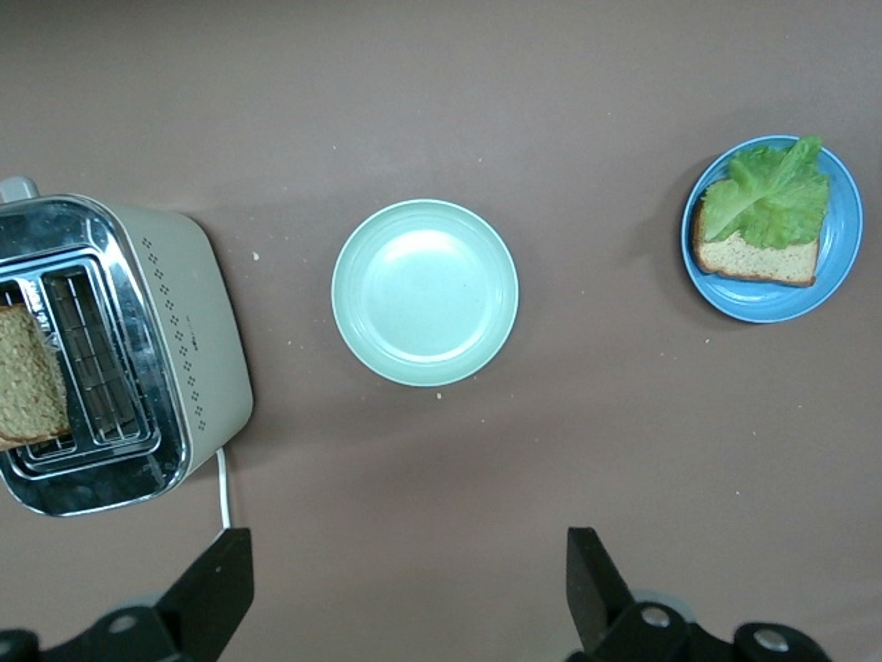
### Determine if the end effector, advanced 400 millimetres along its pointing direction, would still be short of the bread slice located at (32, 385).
no

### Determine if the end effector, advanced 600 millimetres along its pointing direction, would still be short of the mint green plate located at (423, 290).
no

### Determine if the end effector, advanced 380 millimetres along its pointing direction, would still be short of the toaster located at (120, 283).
no

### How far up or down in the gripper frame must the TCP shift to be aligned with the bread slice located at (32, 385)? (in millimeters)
In the gripper frame, the vertical correction needed to align with the bread slice located at (32, 385) is 3 millimetres up.

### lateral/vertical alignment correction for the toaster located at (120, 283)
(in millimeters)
The gripper is lined up with the toaster located at (120, 283) once it moves 238 millimetres to the left and 82 millimetres up.

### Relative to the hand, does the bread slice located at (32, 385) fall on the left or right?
To bring the tool in line with the bread slice located at (32, 385), nudge it left.

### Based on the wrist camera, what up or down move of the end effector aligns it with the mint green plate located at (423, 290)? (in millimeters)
Viewed through the wrist-mounted camera, the mint green plate located at (423, 290) is displaced vertically from the gripper's boresight by 76 millimetres up.

